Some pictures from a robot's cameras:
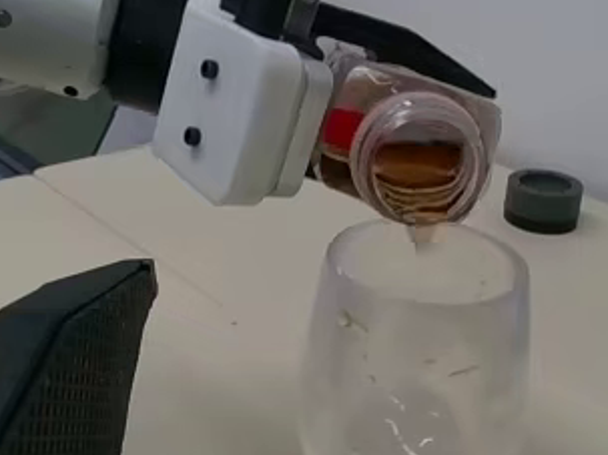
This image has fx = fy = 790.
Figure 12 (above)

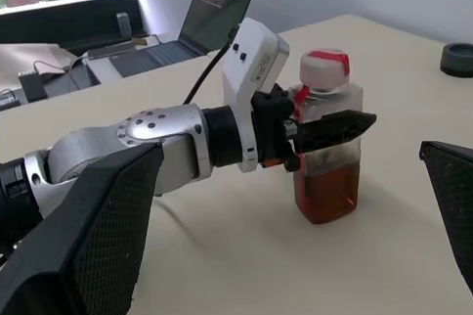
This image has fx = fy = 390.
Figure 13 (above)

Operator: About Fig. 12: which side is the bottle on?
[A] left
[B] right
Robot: B
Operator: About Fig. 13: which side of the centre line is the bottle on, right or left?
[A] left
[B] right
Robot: B
